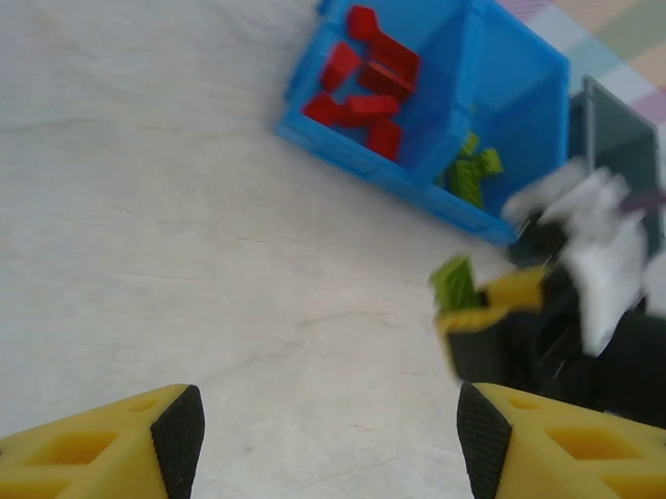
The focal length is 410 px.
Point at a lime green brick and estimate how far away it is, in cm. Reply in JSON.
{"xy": [454, 283], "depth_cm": 26.8}
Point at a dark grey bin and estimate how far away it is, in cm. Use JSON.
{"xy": [614, 135], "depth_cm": 57.9}
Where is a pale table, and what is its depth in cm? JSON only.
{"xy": [156, 229], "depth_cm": 35.4}
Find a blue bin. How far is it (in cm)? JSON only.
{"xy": [354, 161], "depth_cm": 40.7}
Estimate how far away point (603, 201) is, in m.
0.177
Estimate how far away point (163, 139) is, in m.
0.372
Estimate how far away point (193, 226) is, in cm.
36.8
